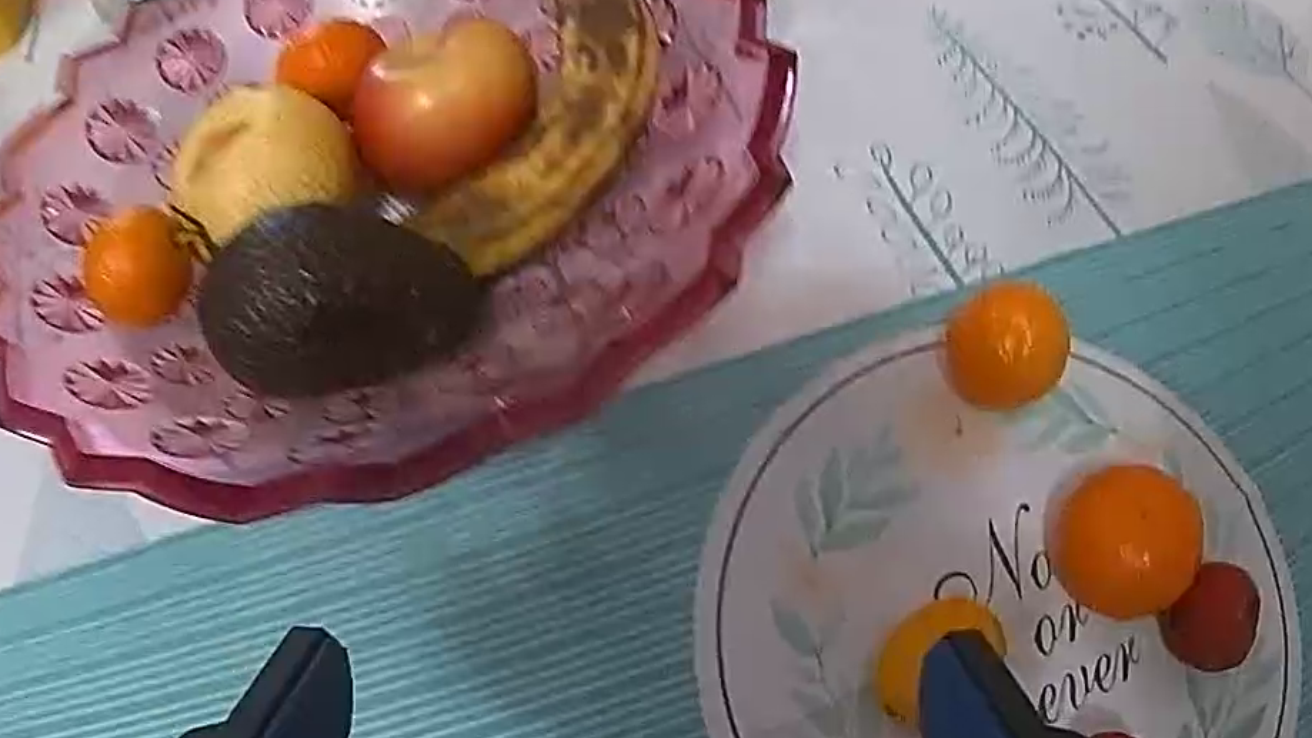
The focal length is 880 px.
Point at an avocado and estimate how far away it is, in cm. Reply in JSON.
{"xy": [331, 299], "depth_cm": 22.3}
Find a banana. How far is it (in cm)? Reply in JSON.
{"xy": [588, 117], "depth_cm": 26.3}
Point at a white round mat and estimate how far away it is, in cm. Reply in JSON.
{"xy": [803, 588], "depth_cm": 24.2}
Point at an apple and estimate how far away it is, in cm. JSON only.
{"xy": [441, 103], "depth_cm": 26.4}
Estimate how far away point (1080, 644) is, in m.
0.228
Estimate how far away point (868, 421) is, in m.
0.266
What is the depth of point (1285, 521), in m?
0.241
